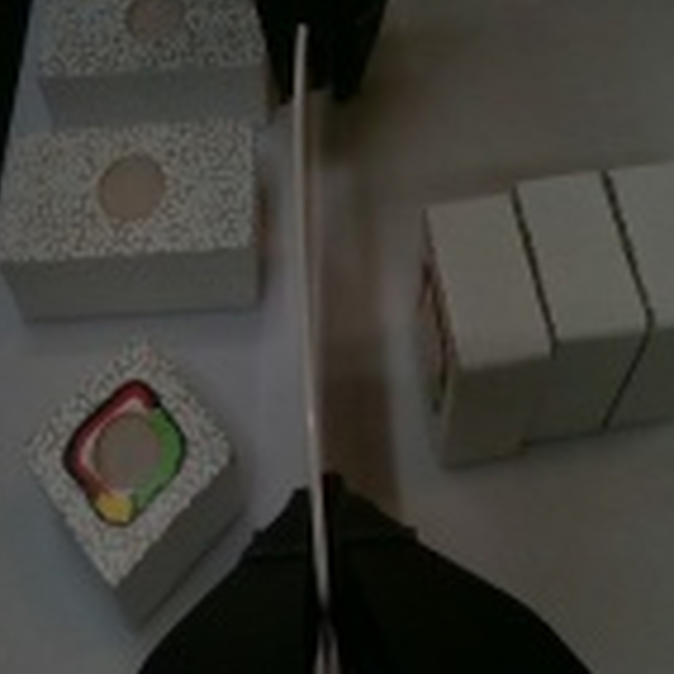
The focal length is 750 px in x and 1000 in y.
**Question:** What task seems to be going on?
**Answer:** Handling or arranging pale blocks

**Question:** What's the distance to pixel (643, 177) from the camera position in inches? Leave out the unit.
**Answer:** 7.2

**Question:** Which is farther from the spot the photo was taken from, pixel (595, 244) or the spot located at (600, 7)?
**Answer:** spot located at (600, 7)

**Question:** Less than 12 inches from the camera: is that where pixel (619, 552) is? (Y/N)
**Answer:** Y.

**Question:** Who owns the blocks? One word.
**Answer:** Unknown

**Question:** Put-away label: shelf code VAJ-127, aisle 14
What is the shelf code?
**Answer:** VAJ-127

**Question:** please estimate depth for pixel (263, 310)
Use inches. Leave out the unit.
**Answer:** 8.6

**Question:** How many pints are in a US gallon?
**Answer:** There are 8 US pints in a US gallon.

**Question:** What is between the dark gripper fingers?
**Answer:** A thin pale strip

